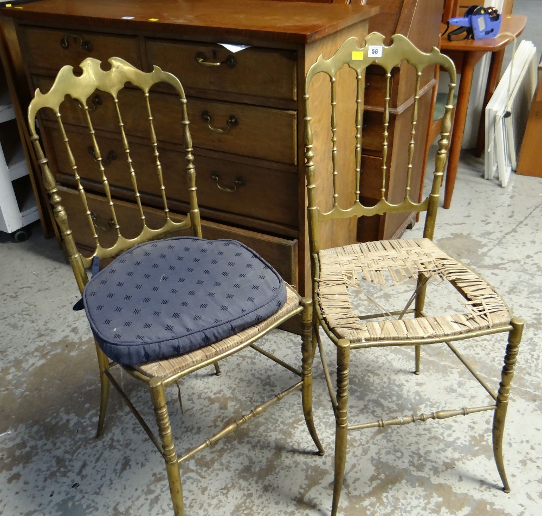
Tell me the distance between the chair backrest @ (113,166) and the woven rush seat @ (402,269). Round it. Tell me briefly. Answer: About 0.9 metres.
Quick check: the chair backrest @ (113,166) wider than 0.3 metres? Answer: yes
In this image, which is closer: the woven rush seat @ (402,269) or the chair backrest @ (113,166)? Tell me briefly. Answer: The woven rush seat is closer to the camera.
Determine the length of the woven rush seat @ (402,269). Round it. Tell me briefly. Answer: I'd say 0.4 metres.
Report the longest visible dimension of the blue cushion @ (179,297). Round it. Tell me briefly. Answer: 0.4 metres or so.
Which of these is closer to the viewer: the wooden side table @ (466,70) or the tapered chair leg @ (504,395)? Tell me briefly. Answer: The tapered chair leg is in front.
